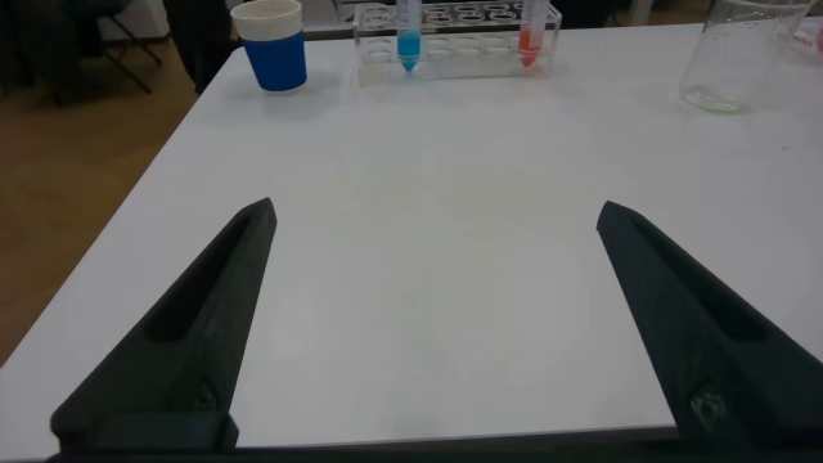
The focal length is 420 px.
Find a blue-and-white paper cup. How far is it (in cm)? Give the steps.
Pixel: (273, 62)
Edge pixels: (244, 47), (302, 43)
Apparent span = sqrt((302 - 244)^2 + (47 - 43)^2) = 58 px
True span: about 6.4 cm
Depth = focal length * true span / apparent span = 420 * 6.4 / 58 = 46.3 cm
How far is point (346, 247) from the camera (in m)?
0.31
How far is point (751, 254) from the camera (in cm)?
29.6
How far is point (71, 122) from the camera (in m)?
1.99
